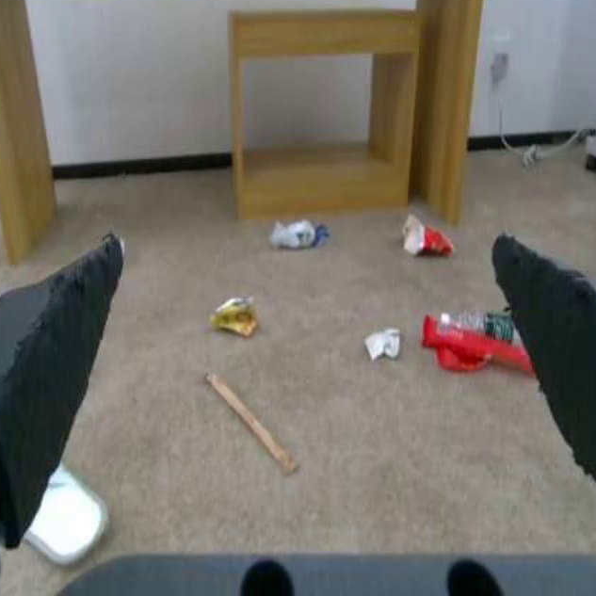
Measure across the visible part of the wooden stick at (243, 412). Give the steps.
Real size ≈ 23.1 cm
Edge pixels: (209, 374), (293, 470)
Size in pixels = sqrt((293 - 209)^2 + (470 - 374)^2) = 128 px
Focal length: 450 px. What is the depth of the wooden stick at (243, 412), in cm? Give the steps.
Distance from the camera = focal length * real size / size in pixels = 450 * 23.1 / 128 = 81.2 cm
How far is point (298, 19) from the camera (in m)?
1.329
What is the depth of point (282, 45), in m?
1.340
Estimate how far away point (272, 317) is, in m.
1.042
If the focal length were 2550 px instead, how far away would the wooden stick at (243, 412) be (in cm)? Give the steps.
Distance from the camera = focal length * real size / size in pixels = 2550 * 23.1 / 128 = 460.2 cm
